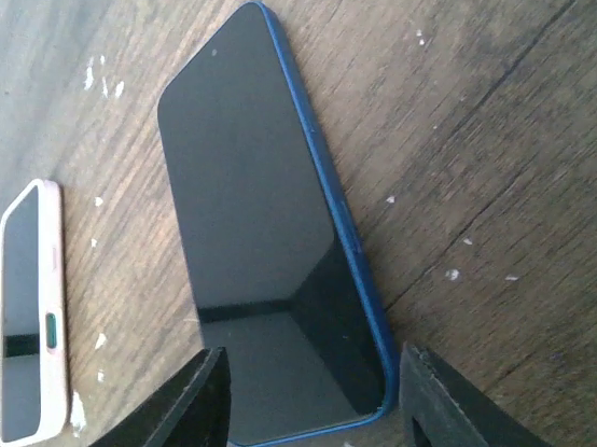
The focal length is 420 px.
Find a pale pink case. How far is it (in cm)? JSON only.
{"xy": [51, 260], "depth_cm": 24.1}
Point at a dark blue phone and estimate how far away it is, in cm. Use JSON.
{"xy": [285, 294], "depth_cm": 13.0}
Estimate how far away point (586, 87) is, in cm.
9.4
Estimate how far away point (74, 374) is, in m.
0.225
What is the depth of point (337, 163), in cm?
13.4
